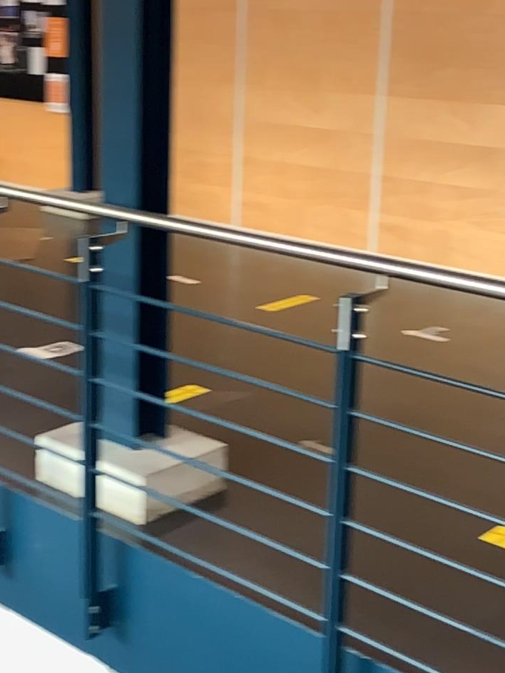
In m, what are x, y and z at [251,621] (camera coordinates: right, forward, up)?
(0.00, 3.04, -0.76)

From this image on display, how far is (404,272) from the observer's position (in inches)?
104

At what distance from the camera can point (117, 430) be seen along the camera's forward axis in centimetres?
346

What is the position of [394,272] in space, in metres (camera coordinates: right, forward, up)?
(0.33, 2.66, 0.15)

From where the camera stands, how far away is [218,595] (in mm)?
3108

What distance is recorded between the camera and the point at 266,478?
12.2ft

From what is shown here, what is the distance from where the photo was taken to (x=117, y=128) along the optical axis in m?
3.39

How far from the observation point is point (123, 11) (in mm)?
3318

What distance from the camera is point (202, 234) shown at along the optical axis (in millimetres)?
3027

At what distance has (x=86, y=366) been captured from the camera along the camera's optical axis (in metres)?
3.27

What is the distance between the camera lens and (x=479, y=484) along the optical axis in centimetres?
389
